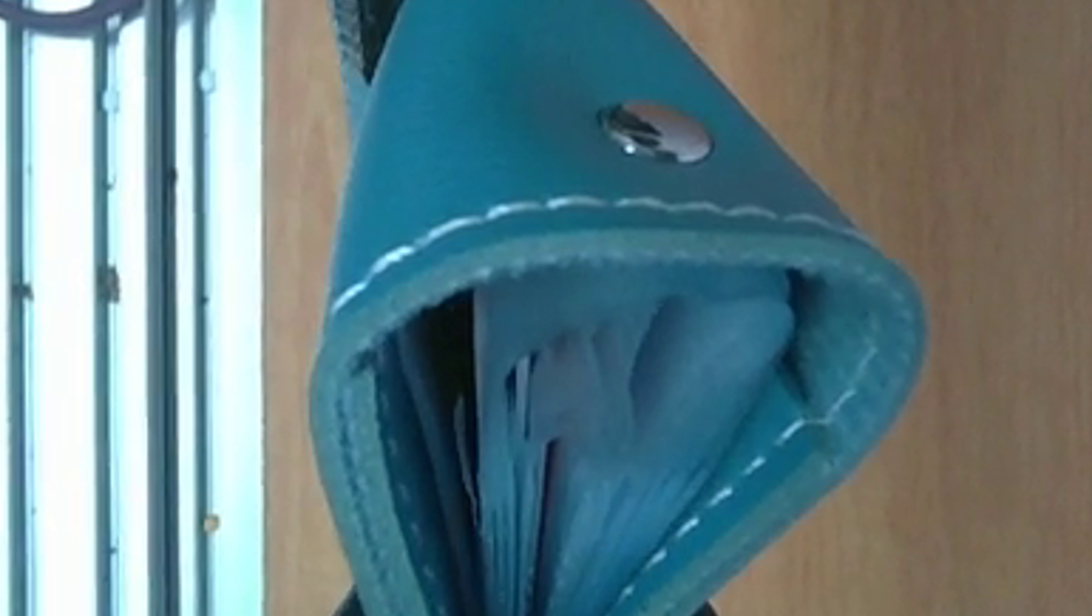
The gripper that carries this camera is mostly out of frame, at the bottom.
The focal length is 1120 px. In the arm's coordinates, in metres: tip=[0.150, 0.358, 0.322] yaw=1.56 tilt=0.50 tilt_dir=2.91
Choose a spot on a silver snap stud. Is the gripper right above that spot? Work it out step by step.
Silver snap stud: pixel (650, 129)
Where the gripper would land: (419, 329)
Offset right in the image ≈ 0.005 m
Offset up in the image ≈ 0.038 m
Image right, in the arm's axes = (cos(yaw), sin(yaw)) = (cos(1.56), sin(1.56)) = (0.011, 1.000)
Image up, in the arm's axes = (-sin(yaw), cos(yaw)) = (-1.000, 0.011)
Move = offset right × image right + offset up × image up = 0.005 × (0.011, 1.000) + 0.038 × (-1.000, 0.011) = (-0.038, 0.005) m
Target = tip + move = (0.150, 0.358) + (-0.038, 0.005) = (0.112, 0.363) m
Length of the move = √((-0.038)² + 0.005²) = 0.038 m
Lined up (within 0.02 m)? 0.038 ≥ 0.02, so no
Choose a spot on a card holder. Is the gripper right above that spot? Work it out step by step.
Card holder: pixel (614, 347)
Where the gripper would land: (419, 329)
Offset right in the image ≈ 0.004 m
Offset up in the image ≈ 0.023 m
Image right, in the arm's axes = (cos(yaw), sin(yaw)) = (cos(1.56), sin(1.56)) = (0.011, 1.000)
Image up, in the arm's axes = (-sin(yaw), cos(yaw)) = (-1.000, 0.011)
Move = offset right × image right + offset up × image up = 0.004 × (0.011, 1.000) + 0.023 × (-1.000, 0.011) = (-0.023, 0.004) m
Target = tip + move = (0.150, 0.358) + (-0.023, 0.004) = (0.127, 0.362) m
Length of the move = √((-0.023)² + 0.004²) = 0.023 m
Lined up (within 0.02 m)? 0.023 ≥ 0.02, so no
